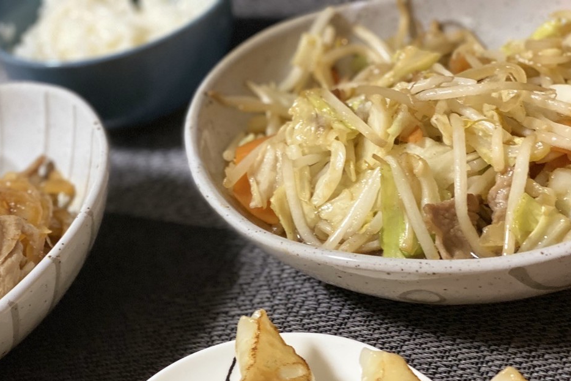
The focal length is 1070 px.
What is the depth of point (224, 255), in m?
0.493
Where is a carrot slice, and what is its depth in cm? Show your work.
Location: (246, 186)
Opposite edges: (241, 145), (260, 220)
Span in pixels = sqrt((260 - 241)^2 + (220 - 145)^2) = 77 px
Real span: about 3.3 cm
Depth = focal length * real span / span in pixels = 1070 * 3.3 / 77 = 45.9 cm
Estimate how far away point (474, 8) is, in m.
0.509
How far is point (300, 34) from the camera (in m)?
0.528
